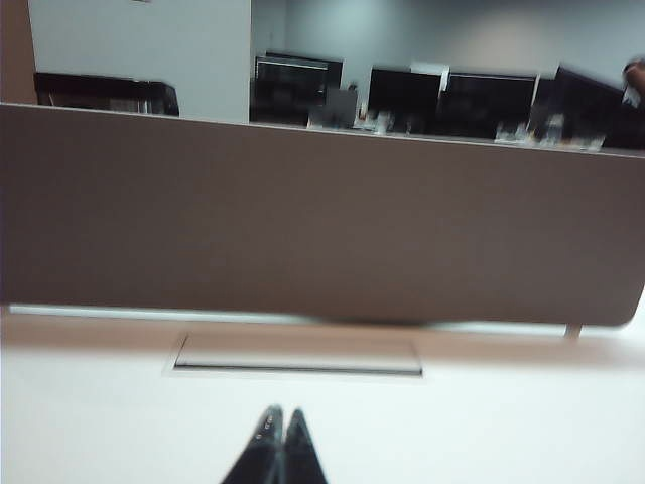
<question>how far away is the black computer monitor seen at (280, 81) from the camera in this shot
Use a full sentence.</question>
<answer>Looking through the camera, the black computer monitor seen at (280, 81) is about 3.042 metres away.</answer>
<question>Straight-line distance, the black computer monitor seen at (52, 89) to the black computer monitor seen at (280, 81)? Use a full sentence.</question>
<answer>The black computer monitor seen at (280, 81) lies at a distance from the black computer monitor seen at (52, 89) of about 1.487 metres.</answer>
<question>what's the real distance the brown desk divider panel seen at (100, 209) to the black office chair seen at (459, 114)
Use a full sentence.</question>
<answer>The distance from the brown desk divider panel seen at (100, 209) to the black office chair seen at (459, 114) is 2.610 metres.</answer>
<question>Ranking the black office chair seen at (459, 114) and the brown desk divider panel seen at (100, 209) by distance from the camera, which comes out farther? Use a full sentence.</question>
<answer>Between the black office chair seen at (459, 114) and the brown desk divider panel seen at (100, 209), the more distant from the lens is the black office chair.</answer>
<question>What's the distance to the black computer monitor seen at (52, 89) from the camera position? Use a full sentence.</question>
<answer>The z-distance from the camera to the black computer monitor seen at (52, 89) is 1.869 metres.</answer>
